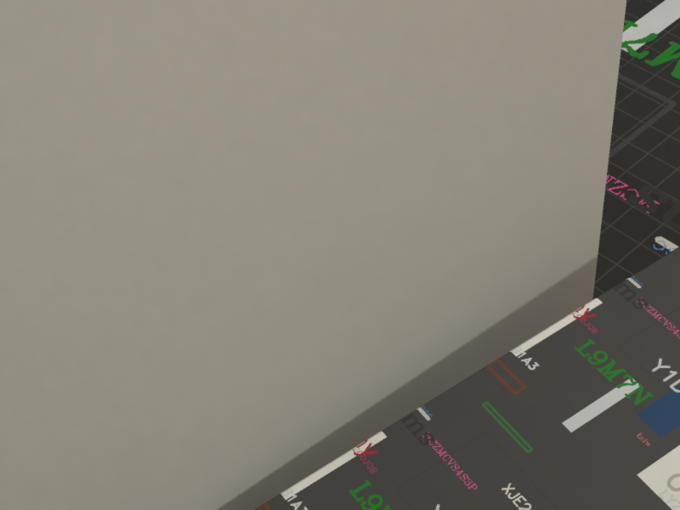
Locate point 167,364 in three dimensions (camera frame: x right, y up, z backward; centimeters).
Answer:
(-3.9, -2.4, -25.4)

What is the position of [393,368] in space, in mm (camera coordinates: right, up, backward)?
(15, -32, -319)

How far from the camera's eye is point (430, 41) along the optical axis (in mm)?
250

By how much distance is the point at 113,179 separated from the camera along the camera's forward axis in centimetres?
21.3

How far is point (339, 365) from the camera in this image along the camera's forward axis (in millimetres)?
300

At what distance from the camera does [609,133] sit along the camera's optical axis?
32.3cm

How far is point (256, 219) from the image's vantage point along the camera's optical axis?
0.807 ft

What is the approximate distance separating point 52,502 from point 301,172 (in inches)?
3.66

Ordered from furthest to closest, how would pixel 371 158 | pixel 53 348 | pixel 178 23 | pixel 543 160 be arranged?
pixel 543 160, pixel 371 158, pixel 53 348, pixel 178 23

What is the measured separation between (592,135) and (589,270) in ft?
0.200

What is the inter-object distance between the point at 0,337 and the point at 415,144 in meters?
0.105

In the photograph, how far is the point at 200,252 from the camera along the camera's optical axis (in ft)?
0.788

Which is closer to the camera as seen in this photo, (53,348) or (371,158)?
(53,348)

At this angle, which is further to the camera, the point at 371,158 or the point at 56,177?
the point at 371,158

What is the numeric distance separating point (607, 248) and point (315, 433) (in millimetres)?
167

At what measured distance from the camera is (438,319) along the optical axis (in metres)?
0.319

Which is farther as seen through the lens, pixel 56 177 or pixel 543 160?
pixel 543 160

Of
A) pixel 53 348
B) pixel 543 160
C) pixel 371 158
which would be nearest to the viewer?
pixel 53 348

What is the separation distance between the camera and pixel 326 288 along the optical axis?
27.7cm

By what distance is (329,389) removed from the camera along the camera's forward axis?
303mm

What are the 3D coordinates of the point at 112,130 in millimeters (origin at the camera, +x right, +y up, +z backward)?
(-41, 23, -207)

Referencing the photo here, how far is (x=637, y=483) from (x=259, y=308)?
4.17 inches

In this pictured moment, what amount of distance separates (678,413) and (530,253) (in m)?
0.064
